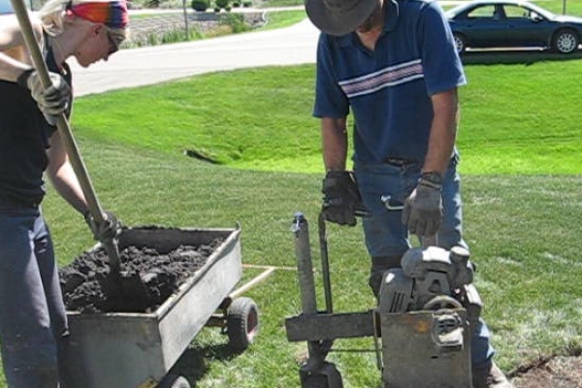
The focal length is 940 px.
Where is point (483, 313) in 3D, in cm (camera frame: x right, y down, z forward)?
(107, 66, 520)

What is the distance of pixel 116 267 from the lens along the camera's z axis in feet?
13.8

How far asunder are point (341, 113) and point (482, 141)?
433 inches

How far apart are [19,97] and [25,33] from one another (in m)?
0.34

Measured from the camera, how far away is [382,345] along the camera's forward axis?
3.21 metres

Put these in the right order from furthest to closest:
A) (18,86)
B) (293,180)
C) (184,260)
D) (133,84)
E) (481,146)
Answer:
(133,84), (481,146), (293,180), (184,260), (18,86)

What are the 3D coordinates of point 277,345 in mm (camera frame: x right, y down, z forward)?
(-70, 807, 4992)

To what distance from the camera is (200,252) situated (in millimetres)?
4773

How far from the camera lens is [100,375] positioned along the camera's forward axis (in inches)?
153

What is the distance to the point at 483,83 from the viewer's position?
17625mm

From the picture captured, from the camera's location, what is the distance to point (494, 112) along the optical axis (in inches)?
633

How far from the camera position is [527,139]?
1475cm

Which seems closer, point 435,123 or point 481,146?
point 435,123

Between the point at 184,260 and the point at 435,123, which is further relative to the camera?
the point at 184,260

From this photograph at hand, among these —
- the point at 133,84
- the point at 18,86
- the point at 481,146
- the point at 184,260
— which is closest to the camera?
the point at 18,86

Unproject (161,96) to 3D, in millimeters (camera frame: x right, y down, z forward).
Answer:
(-2399, -1806, 17391)

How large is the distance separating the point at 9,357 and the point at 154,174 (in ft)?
20.5

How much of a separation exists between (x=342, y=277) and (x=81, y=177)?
2.67m

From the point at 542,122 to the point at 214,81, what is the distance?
6637 mm

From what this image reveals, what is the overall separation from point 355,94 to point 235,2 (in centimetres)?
4826

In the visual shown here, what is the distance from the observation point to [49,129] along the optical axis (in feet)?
11.7

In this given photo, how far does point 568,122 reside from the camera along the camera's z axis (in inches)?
606
